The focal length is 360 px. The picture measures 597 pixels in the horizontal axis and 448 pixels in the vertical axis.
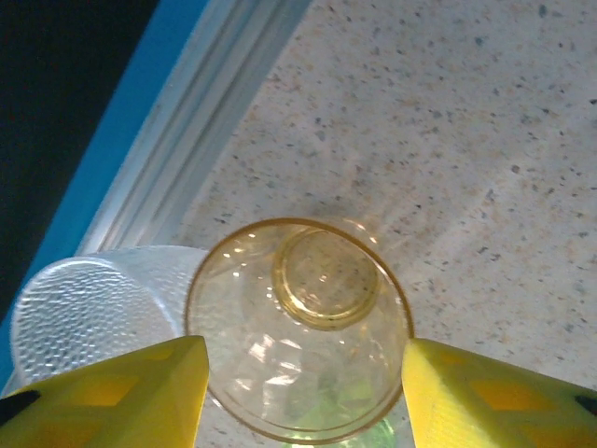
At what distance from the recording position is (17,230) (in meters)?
0.214

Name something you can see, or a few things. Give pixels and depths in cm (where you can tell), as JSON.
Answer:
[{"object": "clear textured cup", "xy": [89, 299]}, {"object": "amber cup", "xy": [326, 280], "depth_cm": 18.5}]

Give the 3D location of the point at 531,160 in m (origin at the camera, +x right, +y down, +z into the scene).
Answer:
(0.104, -0.028, 0.160)

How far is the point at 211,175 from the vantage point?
0.641 feet

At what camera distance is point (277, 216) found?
190 millimetres

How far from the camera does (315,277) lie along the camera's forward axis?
0.610ft

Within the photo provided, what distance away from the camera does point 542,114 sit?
157 mm

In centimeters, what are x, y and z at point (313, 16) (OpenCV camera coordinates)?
(0.7, -10.0, 17.4)

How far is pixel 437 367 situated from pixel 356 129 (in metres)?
0.127

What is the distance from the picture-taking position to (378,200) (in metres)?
0.177

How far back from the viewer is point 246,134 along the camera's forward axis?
188mm

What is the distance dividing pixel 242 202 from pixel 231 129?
3.9 cm

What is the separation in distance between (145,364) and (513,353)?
0.555 feet

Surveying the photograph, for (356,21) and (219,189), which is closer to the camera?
(356,21)

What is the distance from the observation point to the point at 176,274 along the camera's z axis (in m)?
0.138

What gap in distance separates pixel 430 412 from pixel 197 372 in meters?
0.053

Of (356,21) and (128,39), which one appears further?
(128,39)

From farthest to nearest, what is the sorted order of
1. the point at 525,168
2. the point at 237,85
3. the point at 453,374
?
the point at 237,85, the point at 525,168, the point at 453,374
